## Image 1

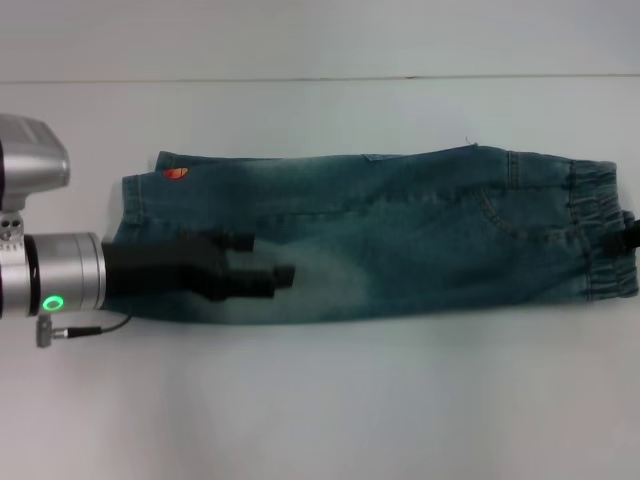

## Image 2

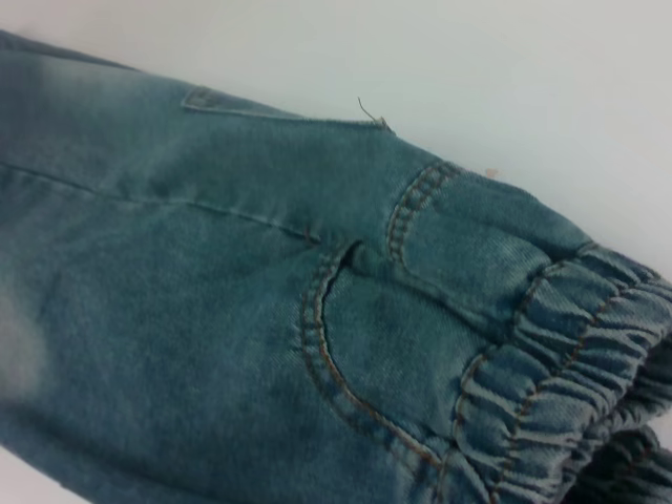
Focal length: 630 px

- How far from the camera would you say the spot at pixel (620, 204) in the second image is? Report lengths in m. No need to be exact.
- ~0.26 m.
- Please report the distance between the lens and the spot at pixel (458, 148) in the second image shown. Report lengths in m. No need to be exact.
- ~0.29 m.
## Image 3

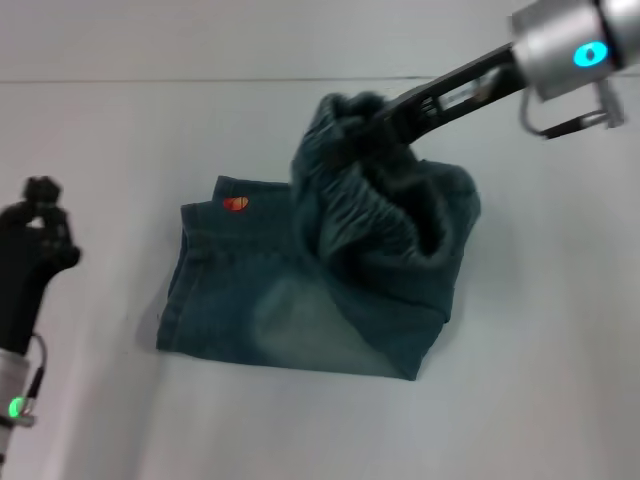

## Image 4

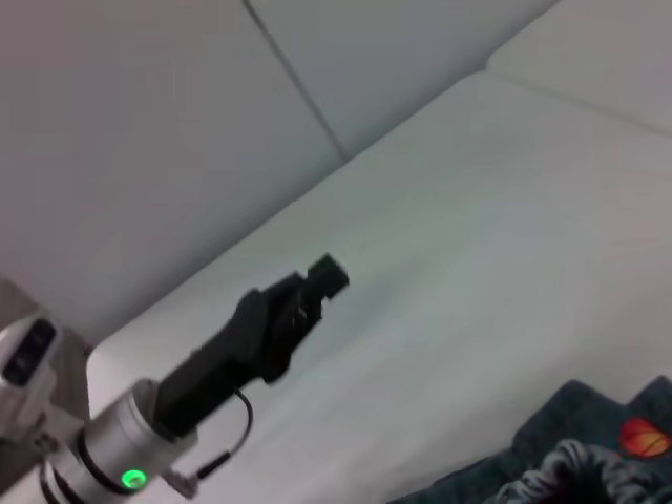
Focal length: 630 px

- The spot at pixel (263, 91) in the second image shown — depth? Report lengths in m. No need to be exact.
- ~0.35 m.
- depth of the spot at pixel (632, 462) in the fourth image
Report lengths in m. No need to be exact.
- ~0.35 m.
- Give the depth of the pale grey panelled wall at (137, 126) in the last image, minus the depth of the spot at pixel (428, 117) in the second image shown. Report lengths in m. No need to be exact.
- 0.37 m.
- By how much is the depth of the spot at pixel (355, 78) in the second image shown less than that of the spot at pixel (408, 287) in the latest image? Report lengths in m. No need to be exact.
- 0.22 m.
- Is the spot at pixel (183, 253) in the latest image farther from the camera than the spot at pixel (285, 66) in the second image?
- Yes.
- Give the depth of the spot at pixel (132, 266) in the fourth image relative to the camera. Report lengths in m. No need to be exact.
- ~0.75 m.
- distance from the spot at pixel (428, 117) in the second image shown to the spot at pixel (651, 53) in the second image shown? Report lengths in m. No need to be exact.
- ~0.10 m.
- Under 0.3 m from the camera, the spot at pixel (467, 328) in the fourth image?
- No.
